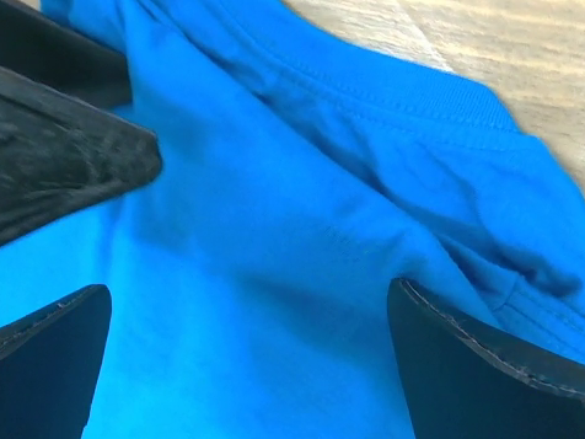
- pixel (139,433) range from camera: 215 mm
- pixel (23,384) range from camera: 92 mm
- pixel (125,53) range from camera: 187 mm
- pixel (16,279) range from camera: 226 mm
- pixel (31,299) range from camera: 224 mm
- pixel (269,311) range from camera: 180 mm
